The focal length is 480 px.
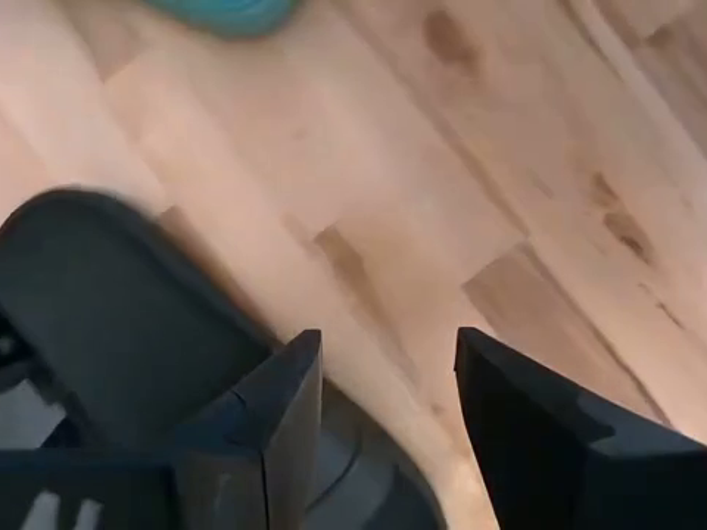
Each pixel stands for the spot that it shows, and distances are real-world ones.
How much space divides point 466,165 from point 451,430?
13.5cm

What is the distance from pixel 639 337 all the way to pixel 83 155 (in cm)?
29.9

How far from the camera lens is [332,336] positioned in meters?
0.24

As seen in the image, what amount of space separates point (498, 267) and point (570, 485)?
186 mm

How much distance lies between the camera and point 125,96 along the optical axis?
24.3cm

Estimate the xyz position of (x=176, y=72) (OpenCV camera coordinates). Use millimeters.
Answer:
(-90, -97, 241)

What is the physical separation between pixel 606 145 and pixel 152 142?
0.23 m

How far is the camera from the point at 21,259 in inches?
8.62

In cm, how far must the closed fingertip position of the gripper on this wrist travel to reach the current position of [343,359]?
14.0

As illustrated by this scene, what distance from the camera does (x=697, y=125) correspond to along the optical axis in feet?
0.77

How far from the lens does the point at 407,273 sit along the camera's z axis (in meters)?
0.24

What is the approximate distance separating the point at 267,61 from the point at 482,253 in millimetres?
145

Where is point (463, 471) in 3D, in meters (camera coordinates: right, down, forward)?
(0.057, 0.107, 0.247)

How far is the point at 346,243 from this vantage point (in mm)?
243

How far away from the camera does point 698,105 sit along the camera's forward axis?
233mm

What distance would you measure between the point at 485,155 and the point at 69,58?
218 mm

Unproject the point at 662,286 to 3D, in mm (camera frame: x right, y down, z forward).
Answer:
(154, 11, 238)

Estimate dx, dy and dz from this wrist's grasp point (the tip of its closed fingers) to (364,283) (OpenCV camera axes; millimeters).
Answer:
(-4, -10, 134)

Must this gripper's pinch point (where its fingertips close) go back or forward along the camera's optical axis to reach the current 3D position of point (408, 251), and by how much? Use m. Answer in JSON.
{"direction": "forward", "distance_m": 0.132}

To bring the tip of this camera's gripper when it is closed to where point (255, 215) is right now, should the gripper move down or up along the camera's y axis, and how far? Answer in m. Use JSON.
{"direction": "up", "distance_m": 0.044}

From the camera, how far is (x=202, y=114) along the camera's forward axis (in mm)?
242

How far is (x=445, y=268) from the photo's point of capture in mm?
241
